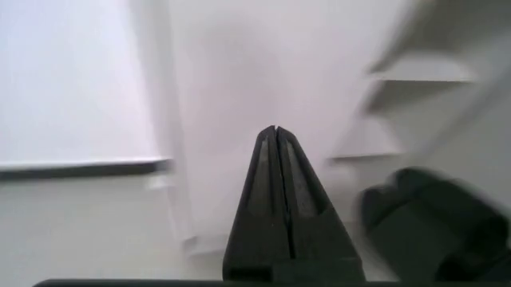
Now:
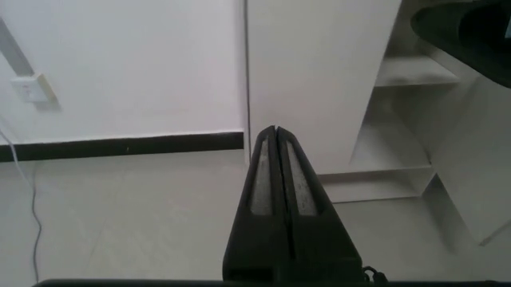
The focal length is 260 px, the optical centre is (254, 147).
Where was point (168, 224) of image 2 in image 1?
out of view
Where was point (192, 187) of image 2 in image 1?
out of view
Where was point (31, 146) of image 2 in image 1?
out of view
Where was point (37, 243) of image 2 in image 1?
out of view
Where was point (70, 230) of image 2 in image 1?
out of view
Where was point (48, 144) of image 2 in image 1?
out of view
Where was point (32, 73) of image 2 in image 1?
out of view
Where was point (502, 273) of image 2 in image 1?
out of view
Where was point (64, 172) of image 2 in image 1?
out of view
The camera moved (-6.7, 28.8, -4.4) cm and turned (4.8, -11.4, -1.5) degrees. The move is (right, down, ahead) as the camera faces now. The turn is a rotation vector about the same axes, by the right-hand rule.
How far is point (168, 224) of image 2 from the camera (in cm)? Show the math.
Same point in image 1: out of view, so can't triangulate
Depth ≈ 61.0 cm
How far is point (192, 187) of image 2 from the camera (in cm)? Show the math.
Same point in image 1: out of view, so can't triangulate
Depth ≈ 68.3 cm
